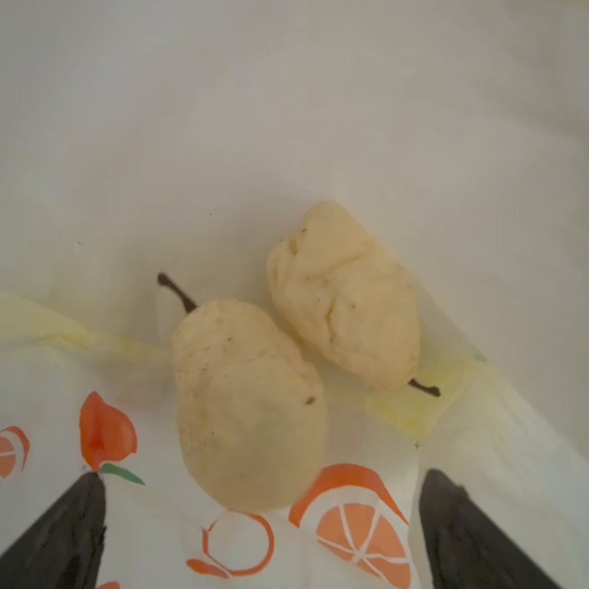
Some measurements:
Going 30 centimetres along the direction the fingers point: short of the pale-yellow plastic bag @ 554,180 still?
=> No.
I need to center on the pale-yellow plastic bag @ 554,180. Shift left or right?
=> right
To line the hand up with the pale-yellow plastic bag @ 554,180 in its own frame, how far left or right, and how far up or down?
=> 16.3 centimetres to the right, 3.5 centimetres up.
